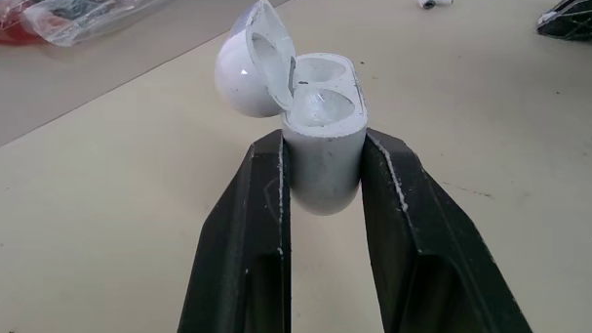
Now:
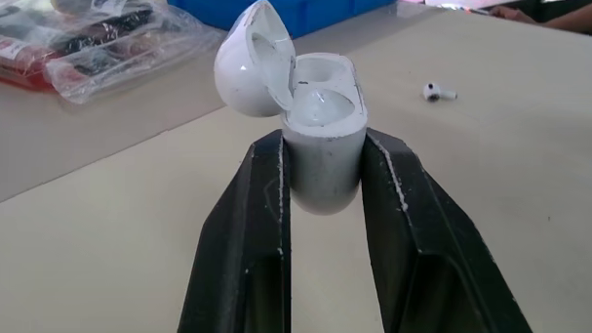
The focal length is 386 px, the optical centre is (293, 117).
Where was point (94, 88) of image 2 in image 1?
[79, 30]
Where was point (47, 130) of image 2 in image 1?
[37, 76]
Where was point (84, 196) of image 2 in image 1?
[90, 127]
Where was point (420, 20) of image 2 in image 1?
out of view
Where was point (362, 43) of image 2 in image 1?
out of view
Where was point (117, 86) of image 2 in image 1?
[102, 28]
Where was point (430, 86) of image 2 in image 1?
out of view
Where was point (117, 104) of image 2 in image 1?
[106, 45]
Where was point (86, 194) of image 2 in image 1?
[91, 125]
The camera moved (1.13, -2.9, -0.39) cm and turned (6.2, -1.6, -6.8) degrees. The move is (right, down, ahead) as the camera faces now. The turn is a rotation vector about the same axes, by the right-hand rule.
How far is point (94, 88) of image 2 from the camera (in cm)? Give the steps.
Match in image 1: (79, 30)
Lens distortion: small
Corrected for the turn = (79, 30) rotated by (-6.2, 1.6, 6.8) degrees = (106, 51)
Shift in y = 51 - 88 = -37 px
Pixels from centre = 51 - 117 = -66 px
Depth = (focal length * move down - pixels from centre * move ahead) / shift = (386 * (-2.9) - (-66) * (-0.39)) / (-37) = (-1119.4 - 25.74) / (-37) = -1145.14 / (-37) = 30.9 cm
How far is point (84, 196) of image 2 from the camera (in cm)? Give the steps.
Match in image 1: (90, 127)
Lens distortion: small
Corrected for the turn = (90, 127) rotated by (-6.2, 1.6, 6.8) degrees = (100, 145)
Shift in y = 145 - 196 = -51 px
Pixels from centre = 145 - 117 = 28 px
Depth = (focal length * move down - pixels from centre * move ahead) / shift = (386 * (-2.9) - 28 * (-0.39)) / (-51) = (-1119.4 - (-10.92)) / (-51) = -1108.48 / (-51) = 21.7 cm
